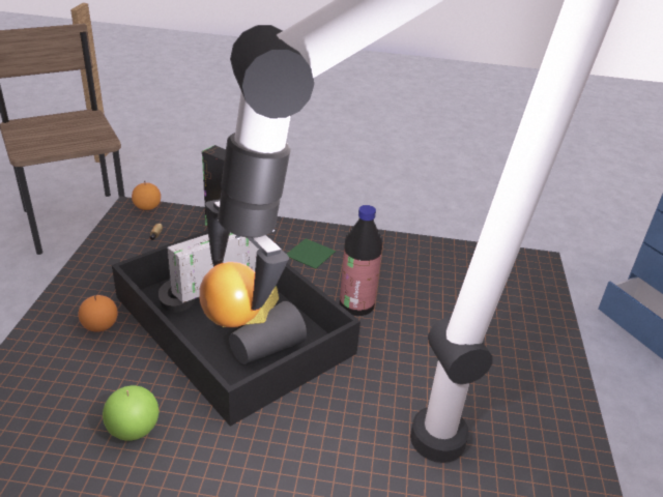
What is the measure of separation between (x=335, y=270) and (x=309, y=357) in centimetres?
31.6

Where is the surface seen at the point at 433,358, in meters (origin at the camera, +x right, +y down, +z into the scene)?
(0.177, 0.192, 1.142)

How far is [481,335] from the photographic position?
0.847 metres

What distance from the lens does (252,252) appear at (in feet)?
3.950

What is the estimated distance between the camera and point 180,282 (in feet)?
3.694

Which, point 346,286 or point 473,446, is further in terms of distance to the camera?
point 346,286

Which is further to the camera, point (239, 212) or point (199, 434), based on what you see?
point (199, 434)

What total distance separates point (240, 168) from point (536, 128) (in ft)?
1.034

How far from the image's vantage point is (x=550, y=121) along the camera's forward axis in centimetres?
68.4

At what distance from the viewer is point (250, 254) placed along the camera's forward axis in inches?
47.36

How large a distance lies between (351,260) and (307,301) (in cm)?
11.5

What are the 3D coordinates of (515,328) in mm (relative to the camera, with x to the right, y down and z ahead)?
(342, 149, 1221)

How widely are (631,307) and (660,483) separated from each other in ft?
2.500

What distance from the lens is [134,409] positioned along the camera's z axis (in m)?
0.926

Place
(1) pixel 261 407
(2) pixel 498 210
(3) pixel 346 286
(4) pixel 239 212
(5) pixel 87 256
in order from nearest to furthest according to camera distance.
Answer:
(4) pixel 239 212, (2) pixel 498 210, (1) pixel 261 407, (3) pixel 346 286, (5) pixel 87 256

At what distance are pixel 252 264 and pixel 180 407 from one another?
0.306 metres

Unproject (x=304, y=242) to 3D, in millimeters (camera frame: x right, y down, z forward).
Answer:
(-59, -12, 1404)

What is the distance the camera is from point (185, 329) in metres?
1.158

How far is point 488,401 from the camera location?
1069 millimetres

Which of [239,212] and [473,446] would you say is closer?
[239,212]

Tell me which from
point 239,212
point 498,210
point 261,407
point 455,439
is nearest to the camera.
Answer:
point 239,212

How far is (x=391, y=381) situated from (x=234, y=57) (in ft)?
2.165

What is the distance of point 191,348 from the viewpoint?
1.020 meters
